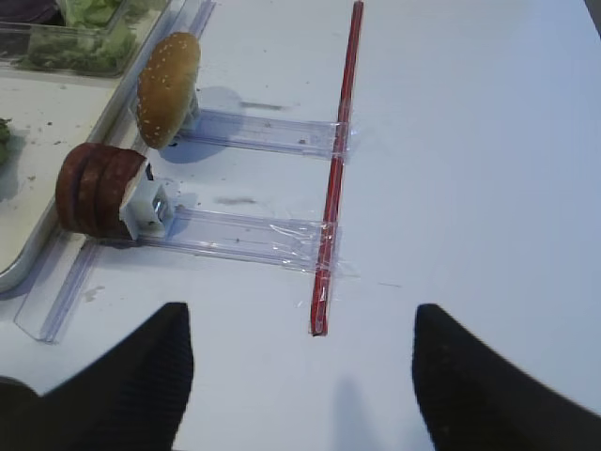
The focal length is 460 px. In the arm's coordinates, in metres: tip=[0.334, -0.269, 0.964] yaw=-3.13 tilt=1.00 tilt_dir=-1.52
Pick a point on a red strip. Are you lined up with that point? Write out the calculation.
Red strip: at (320, 300)
Where the gripper would land if it went straight down: (316, 446)
Error right in the picture ≈ 0.005 m
Error up in the picture ≈ 0.089 m
Picture right, in the arm's axes = (cos(yaw), sin(yaw)) = (cos(-3.13), sin(-3.13)) = (-1.000, -0.012)
Picture up, in the arm's axes = (-sin(yaw), cos(yaw)) = (0.012, -1.000)
Move = error right · picture right + error up · picture up = 0.005 · (-1.000, -0.012) + 0.089 · (0.012, -1.000) = (-0.004, -0.089) m
Target = tip + move = (0.334, -0.269) + (-0.004, -0.089) = (0.330, -0.358) m
Distance to move = √((-0.004)² + (-0.089)²) = 0.089 m
Lined up (within 0.02 m)? 0.089 ≥ 0.02, so no
